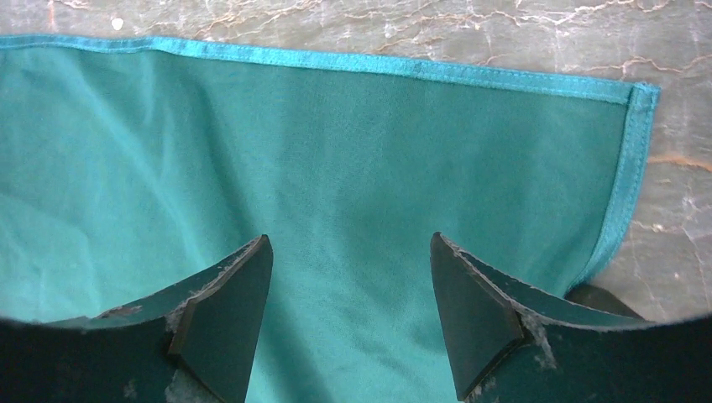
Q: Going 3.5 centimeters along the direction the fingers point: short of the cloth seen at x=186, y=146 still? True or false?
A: true
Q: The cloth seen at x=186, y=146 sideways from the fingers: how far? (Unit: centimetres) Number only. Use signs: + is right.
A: -9.7
